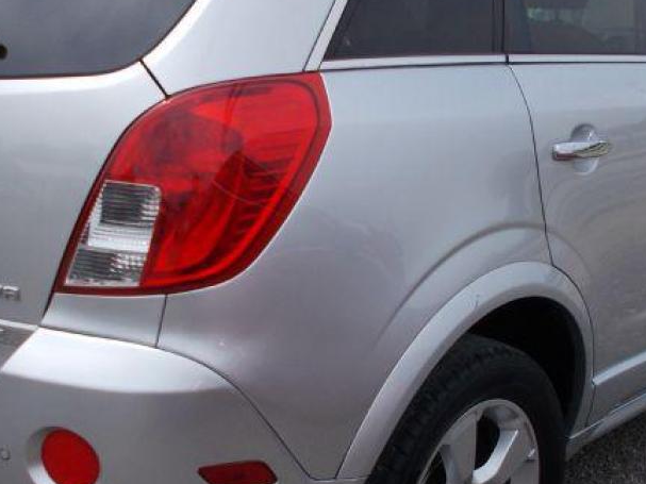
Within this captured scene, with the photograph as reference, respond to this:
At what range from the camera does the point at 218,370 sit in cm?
177

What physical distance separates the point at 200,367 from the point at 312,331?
21 cm

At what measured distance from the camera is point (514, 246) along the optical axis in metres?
2.26

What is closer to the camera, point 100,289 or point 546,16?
point 100,289

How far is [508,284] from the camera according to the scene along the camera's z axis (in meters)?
2.22

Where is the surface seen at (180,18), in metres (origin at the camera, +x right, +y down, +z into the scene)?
(-0.24, -0.38, 1.87)

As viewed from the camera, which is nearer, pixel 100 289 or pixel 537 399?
pixel 100 289

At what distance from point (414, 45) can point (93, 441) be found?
984mm

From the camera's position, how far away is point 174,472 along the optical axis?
5.83ft

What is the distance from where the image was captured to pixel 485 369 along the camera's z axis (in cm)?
219

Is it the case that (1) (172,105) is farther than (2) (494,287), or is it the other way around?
(2) (494,287)

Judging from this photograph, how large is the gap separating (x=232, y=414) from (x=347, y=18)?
76 centimetres

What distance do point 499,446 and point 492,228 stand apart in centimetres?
51

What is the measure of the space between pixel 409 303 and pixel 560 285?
547 millimetres

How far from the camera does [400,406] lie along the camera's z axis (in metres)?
2.00

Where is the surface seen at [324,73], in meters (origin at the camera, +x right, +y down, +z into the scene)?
(0.00, -0.30, 1.95)

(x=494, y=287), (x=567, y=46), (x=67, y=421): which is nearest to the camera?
(x=67, y=421)

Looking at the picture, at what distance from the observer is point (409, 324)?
2.00 metres

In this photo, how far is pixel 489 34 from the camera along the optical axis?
7.74 ft

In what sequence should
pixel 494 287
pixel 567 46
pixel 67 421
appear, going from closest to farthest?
pixel 67 421, pixel 494 287, pixel 567 46

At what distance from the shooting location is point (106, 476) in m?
1.77

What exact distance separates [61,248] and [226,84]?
38 cm

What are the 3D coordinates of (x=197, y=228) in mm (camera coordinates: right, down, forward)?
(-201, -22, 1766)
